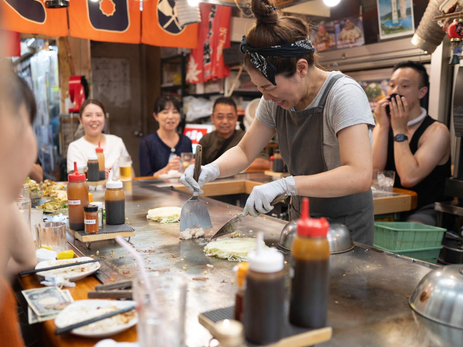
the metal spatula near (194, 204) estimated length (centimeters) = 24.3
farther target (the chopsticks near (57, 267), the water glass near (160, 327)) = chopsticks
distance from camera to the condiment tray near (277, 346) (centimeters) = 82.3
the chopsticks near (57, 267) actual length (centimeters) = 19.2
